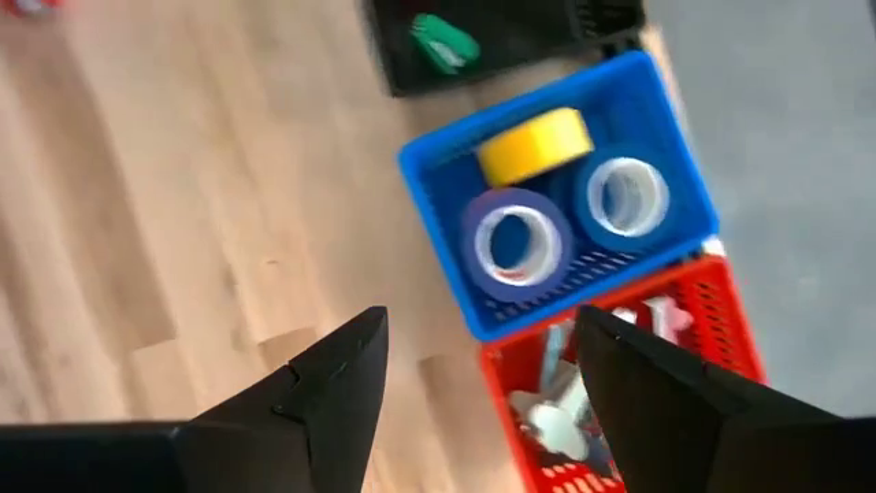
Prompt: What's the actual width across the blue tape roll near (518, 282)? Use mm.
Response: 61 mm

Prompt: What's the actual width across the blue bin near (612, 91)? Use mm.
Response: 151 mm

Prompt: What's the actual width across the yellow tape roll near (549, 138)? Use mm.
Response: 28 mm

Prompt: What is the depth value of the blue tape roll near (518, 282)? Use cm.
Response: 24.2 cm

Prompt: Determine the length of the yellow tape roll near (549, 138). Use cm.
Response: 6.1 cm

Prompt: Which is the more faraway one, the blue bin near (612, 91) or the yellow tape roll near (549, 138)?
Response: the blue bin

